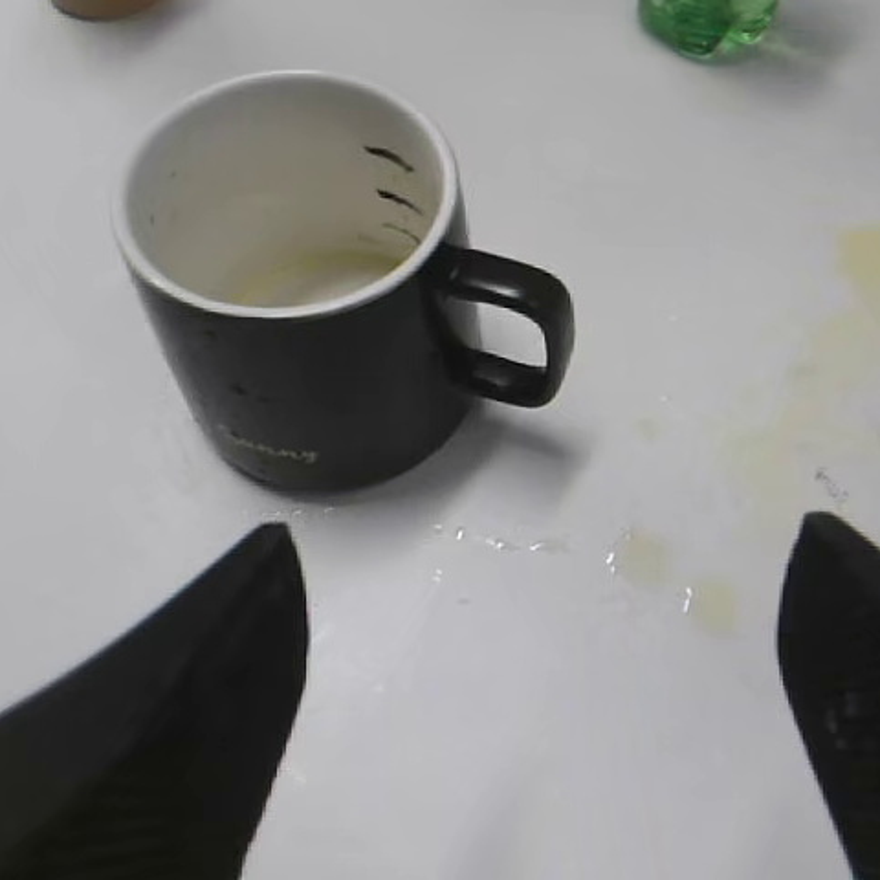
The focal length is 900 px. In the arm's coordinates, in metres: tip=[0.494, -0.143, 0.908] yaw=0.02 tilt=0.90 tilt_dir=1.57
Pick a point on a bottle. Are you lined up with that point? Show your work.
Bottle: pixel (699, 28)
Spot straight below the gripper: (532, 732)
Gap right in the image: about 0.068 m
Gap up in the image: about 0.268 m
Image right, in the arm's axes = (cos(yaw), sin(yaw)) = (cos(0.02), sin(0.02)) = (1.000, 0.020)
Image up, in the arm's axes = (-sin(yaw), cos(yaw)) = (-0.020, 1.000)
Move = gap right * image right + gap up * image up = 0.068 * (1.000, 0.020) + 0.268 * (-0.020, 1.000) = (0.063, 0.269) m
Goal = tip + move = (0.494, -0.143) + (0.063, 0.269) = (0.557, 0.126) m
Length of the move = sqrt(0.063^2 + 0.269^2) = 0.276 m
Lined up (within 0.02 m)? 0.276 >= 0.02, so no
